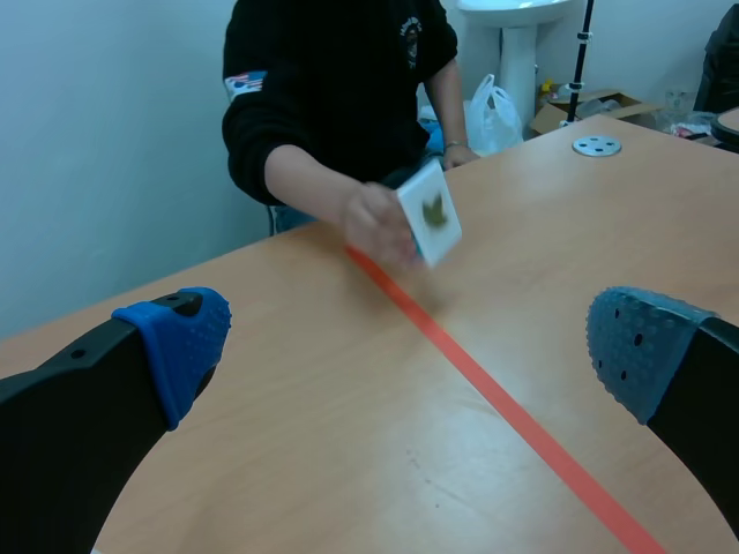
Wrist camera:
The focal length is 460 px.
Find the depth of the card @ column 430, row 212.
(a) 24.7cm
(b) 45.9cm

b

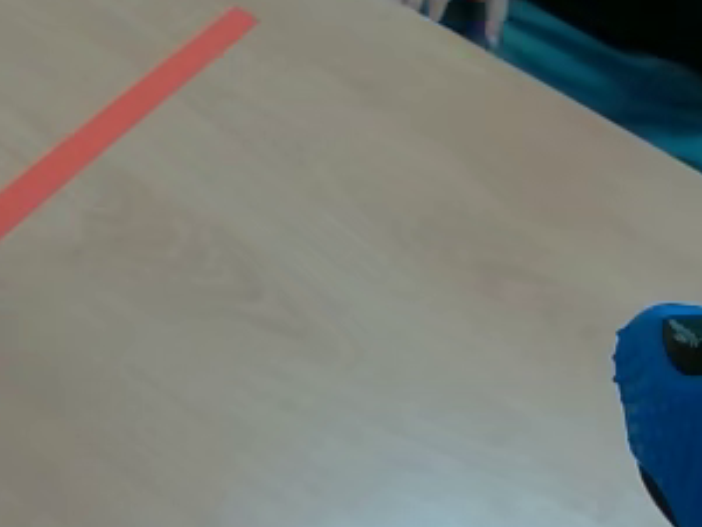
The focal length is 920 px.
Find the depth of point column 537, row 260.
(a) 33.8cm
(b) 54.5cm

b

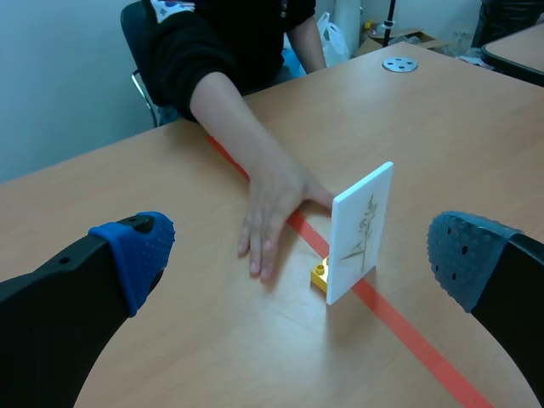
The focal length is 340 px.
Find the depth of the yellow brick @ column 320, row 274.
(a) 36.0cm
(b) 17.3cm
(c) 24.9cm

a

